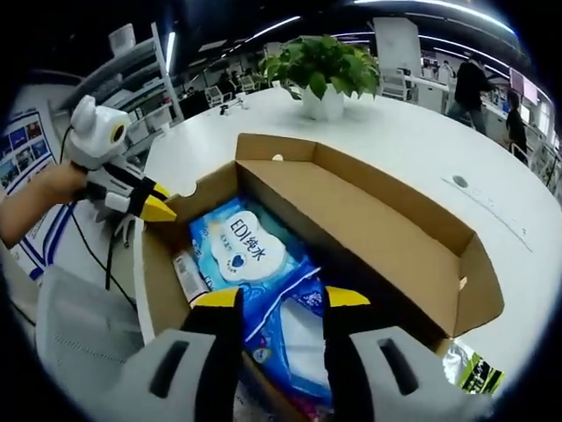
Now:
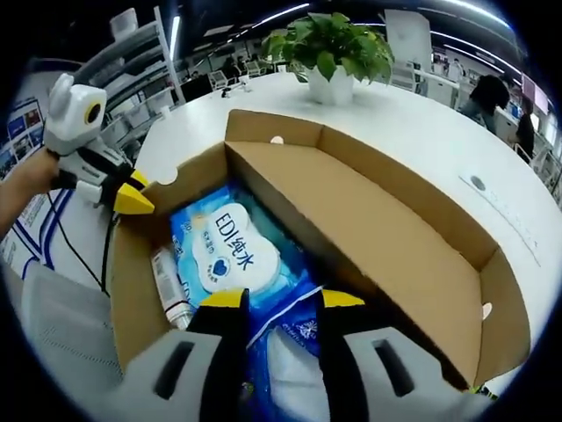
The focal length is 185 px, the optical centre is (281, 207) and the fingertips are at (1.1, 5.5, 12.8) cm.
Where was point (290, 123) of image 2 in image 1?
[288, 143]
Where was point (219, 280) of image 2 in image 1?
[237, 270]
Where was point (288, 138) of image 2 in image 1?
[287, 155]
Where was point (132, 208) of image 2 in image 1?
[157, 216]
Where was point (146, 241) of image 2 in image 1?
[167, 246]
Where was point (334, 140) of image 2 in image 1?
[326, 155]
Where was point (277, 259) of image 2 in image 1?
[283, 252]
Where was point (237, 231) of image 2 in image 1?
[250, 232]
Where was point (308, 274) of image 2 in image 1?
[309, 259]
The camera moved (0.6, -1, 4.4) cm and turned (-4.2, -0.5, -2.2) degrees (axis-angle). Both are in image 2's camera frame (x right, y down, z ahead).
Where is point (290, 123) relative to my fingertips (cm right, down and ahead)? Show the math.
In image 1: (288, 143)
Lens distortion: small
With the camera's turn undone = (288, 143) rotated by (4.2, 0.5, 2.2) degrees = (293, 128)
Disparity in y = 128 - 123 = 5 px, too small to triangulate
Depth ~ 23.2 cm
Right of the camera ~ 1.2 cm
Down from the camera ~ -11.4 cm
Offset = (right, down, depth) - fingertips = (1.2, -11.4, 23.2) - (1.1, 5.5, 12.8) = (0.1, -16.9, 10.4) cm
Between the fingers? no
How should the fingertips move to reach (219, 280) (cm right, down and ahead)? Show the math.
In image 1: (237, 270)
Lens distortion: small
With the camera's turn undone = (237, 270) rotated by (4.2, 0.5, 2.2) degrees = (238, 253)
Disparity in y = 253 - 280 = -27 px
Pixels from centre = 253 - 207 = 46 px
Depth = (focal length * move down - pixels from centre * move ahead) / disparity = (185 * (-1) - 46 * 4.4) / (-27) = (-185 - 202.4) / (-27) = -387.4 / (-27) = 14.3 cm
Right of the camera ~ -5.3 cm
Down from the camera ~ 6.1 cm
Offset = (right, down, depth) - fingertips = (-5.3, 6.1, 14.3) - (1.1, 5.5, 12.8) = (-6.4, 0.6, 1.5) cm
Between the fingers? no
